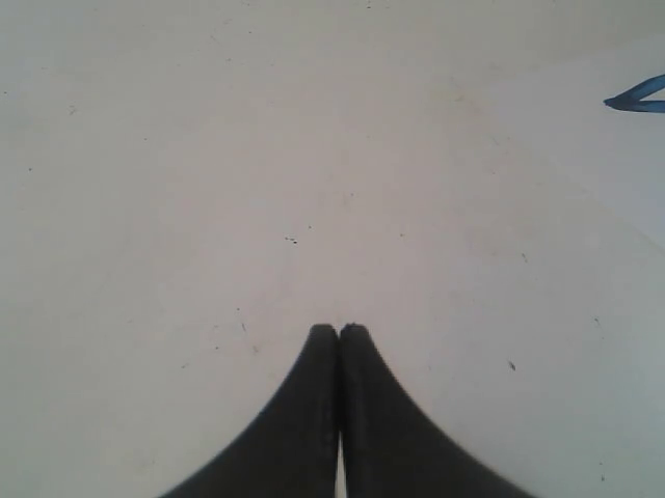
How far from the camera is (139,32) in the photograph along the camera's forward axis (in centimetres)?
54.7

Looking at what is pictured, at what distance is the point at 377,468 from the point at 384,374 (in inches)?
1.05

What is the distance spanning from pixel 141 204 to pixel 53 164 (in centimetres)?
8.8

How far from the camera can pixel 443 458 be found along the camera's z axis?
0.07m

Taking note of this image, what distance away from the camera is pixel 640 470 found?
0.21 metres

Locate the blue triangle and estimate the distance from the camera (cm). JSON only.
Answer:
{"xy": [639, 95], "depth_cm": 43.2}

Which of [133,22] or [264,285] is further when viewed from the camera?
[133,22]

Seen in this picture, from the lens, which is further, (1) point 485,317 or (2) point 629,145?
(2) point 629,145

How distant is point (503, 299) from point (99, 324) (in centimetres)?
21.5

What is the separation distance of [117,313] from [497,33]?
45.2 centimetres

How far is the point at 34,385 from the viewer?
0.800 feet

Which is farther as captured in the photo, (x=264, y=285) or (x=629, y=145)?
(x=629, y=145)

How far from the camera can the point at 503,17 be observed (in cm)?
55.9

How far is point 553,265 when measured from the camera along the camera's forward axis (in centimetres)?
29.6

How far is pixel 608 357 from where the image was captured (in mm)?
252

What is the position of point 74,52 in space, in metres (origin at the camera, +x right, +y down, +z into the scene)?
(-0.254, -0.173, 0.513)

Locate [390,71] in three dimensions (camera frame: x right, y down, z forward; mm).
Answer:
(55, -143, 474)

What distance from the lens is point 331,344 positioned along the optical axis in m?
0.10
